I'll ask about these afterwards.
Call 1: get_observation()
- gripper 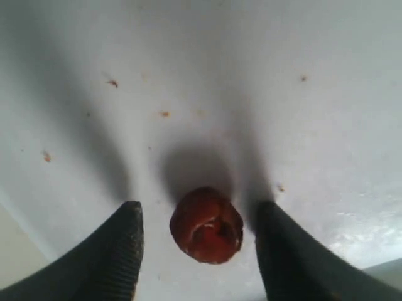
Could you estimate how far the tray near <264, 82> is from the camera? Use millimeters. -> Approximately 98 millimetres.
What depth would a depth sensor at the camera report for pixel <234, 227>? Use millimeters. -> Approximately 104 millimetres.
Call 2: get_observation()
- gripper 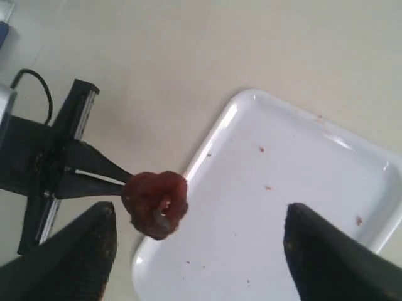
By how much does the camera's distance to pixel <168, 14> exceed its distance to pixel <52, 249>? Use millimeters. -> Approximately 400 millimetres.
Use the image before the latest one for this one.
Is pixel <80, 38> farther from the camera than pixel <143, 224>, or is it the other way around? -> Pixel <143, 224>.
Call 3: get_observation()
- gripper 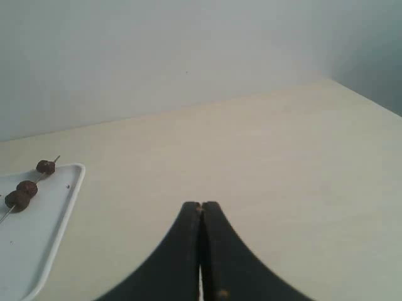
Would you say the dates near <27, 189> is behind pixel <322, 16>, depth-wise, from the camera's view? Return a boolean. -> False
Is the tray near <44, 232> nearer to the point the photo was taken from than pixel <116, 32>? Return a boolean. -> True
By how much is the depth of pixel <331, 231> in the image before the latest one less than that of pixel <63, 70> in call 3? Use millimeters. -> 514 millimetres.
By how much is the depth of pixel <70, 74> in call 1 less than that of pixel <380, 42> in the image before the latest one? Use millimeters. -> 166 millimetres.
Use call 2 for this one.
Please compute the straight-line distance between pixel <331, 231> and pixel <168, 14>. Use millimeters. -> Approximately 454 millimetres.
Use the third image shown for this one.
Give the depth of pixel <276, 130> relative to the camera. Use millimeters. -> Approximately 555 millimetres.
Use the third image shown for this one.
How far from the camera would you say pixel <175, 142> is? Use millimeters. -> Approximately 559 millimetres.
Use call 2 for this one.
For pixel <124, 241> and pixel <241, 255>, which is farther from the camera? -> Pixel <124, 241>.
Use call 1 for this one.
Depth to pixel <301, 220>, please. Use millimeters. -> Approximately 115 millimetres.
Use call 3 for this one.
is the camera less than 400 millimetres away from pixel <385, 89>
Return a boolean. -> False
